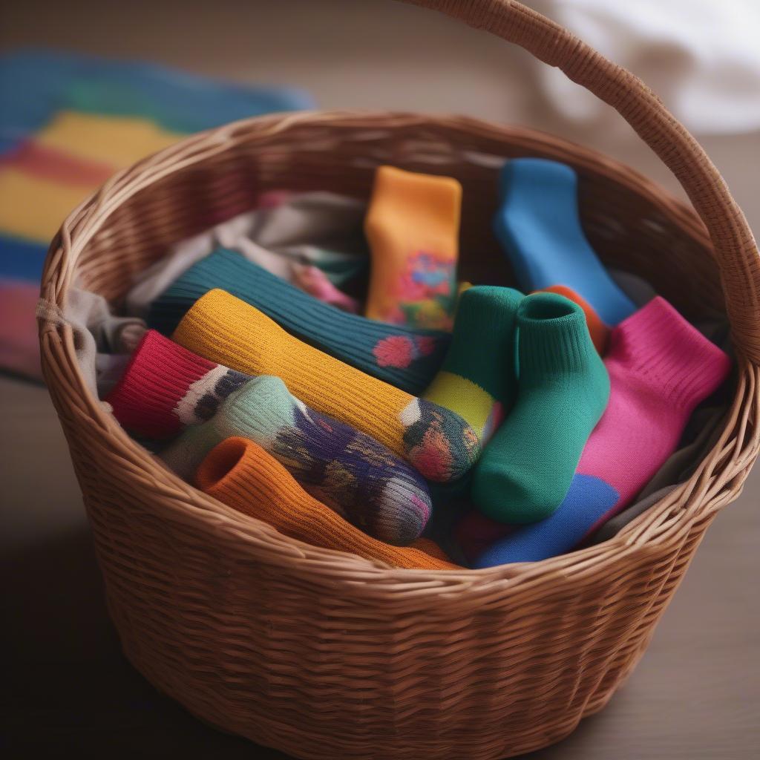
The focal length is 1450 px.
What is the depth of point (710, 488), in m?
0.77
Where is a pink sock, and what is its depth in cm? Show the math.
Location: (624, 429)
Opposite edges: (535, 561), (695, 328)
Apparent size = √((695 − 535)² + (561 − 328)²) = 283 px
Physical size ≈ 16.9 cm
Depth = focal length × physical size / apparent size = 1450 × 16.9 / 283 = 86.6 cm
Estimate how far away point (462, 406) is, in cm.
85.4
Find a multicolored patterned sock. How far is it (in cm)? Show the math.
Location: (331, 384)
Opposite edges: (188, 311), (474, 460)
Apparent size = √((474 − 188)² + (460 − 311)²) = 322 px
Physical size ≈ 18.6 cm
Depth = focal length × physical size / apparent size = 1450 × 18.6 / 322 = 83.8 cm
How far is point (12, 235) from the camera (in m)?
1.15
